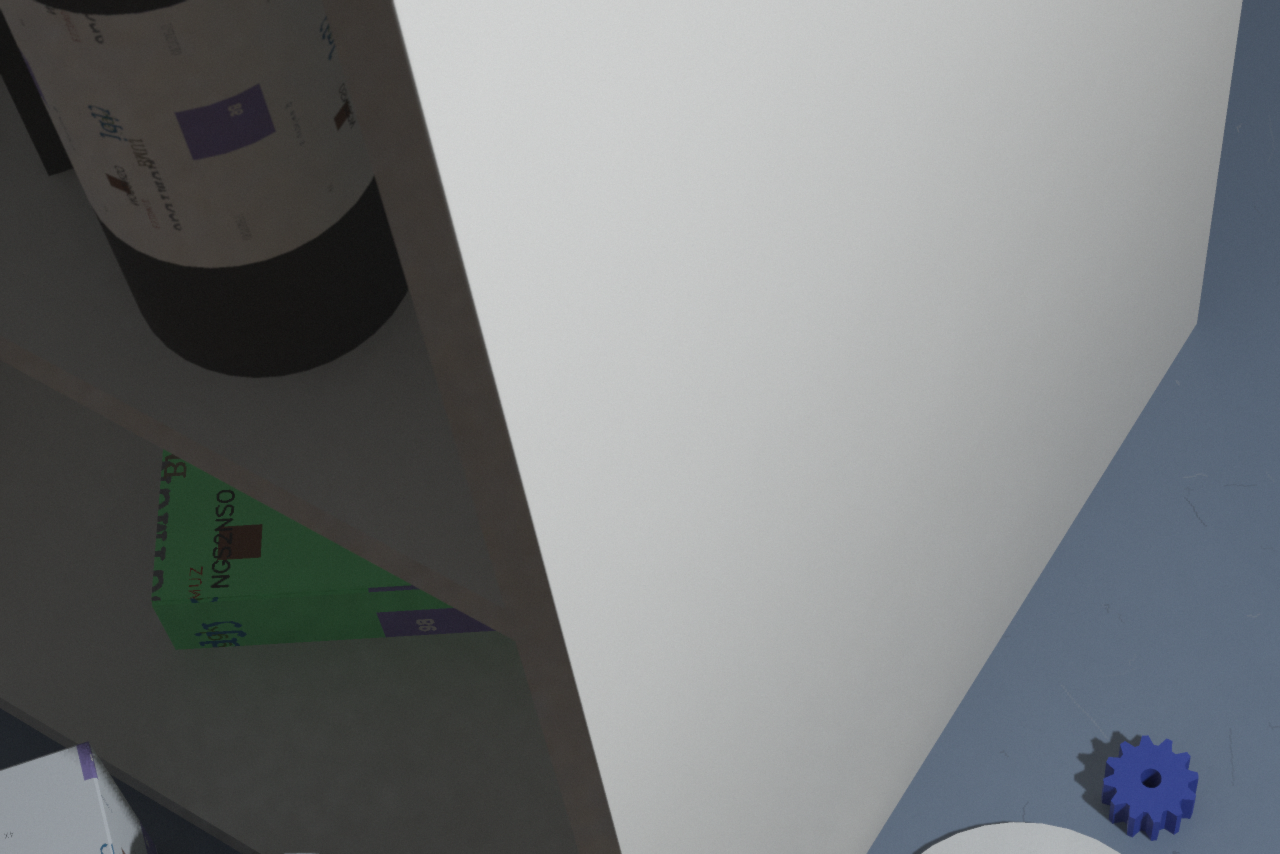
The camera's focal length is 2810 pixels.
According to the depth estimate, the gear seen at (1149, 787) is 830 millimeters from the camera.
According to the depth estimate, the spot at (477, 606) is 538 millimeters from the camera.
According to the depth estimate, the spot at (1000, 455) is 756 millimeters from the camera.
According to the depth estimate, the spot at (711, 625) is 598 millimeters from the camera.
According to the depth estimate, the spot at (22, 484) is 905 millimeters from the camera.
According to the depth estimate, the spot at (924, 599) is 753 millimeters from the camera.
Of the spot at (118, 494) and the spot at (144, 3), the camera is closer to the spot at (144, 3).
